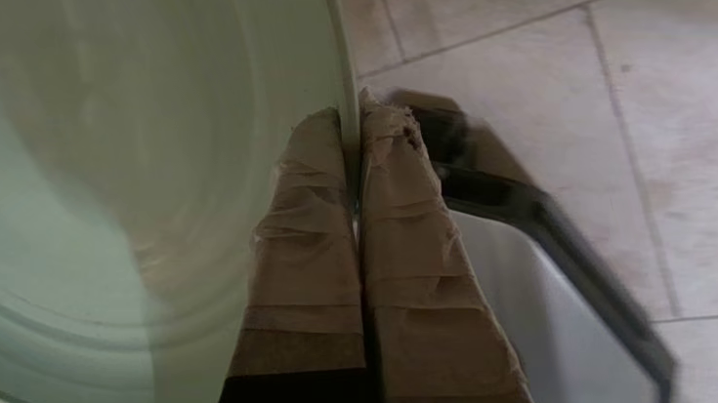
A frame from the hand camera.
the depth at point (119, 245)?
I'd say 18.2 cm.
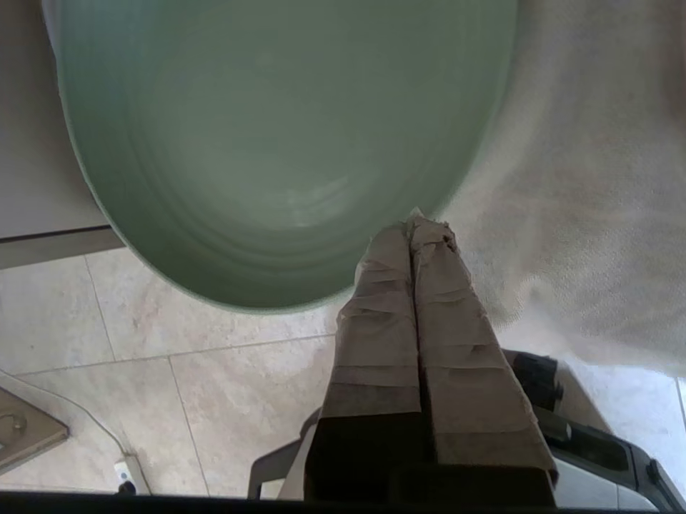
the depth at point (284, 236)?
I'd say 20.1 cm.
